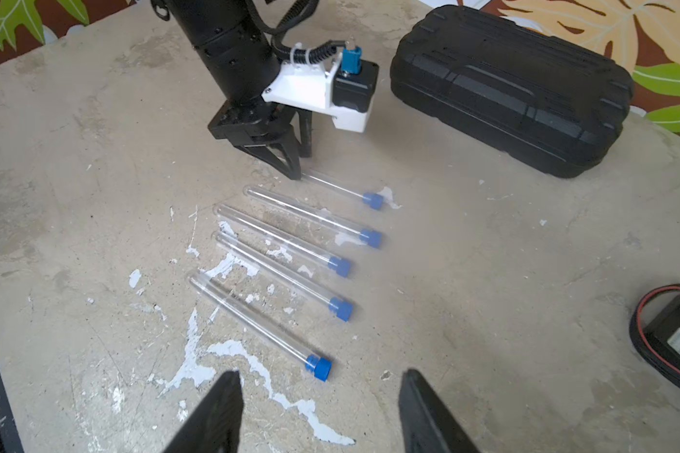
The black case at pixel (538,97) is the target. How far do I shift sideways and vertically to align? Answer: Right by 22.8 cm; up by 2.9 cm.
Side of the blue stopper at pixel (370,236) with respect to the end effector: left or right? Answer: Right.
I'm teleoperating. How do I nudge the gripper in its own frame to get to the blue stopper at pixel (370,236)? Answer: Right by 5.0 cm; down by 8.6 cm; forward by 21.8 cm.
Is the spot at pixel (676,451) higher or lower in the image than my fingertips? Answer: Lower.
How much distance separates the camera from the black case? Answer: ~34.1 cm.
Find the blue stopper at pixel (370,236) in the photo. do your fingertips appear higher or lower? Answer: Lower.
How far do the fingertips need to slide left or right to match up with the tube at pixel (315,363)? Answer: Left by 0.4 cm.
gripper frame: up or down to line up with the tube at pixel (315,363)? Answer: Down.
